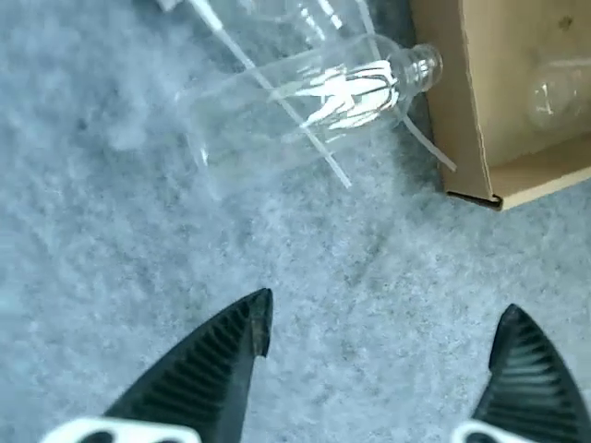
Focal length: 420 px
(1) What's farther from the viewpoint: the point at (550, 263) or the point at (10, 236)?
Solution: the point at (550, 263)
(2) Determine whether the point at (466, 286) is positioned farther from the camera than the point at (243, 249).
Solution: yes
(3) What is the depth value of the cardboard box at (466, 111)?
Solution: 18.2 centimetres
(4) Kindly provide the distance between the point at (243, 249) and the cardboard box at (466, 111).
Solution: 11.8 centimetres
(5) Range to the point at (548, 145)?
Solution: 23.3 centimetres
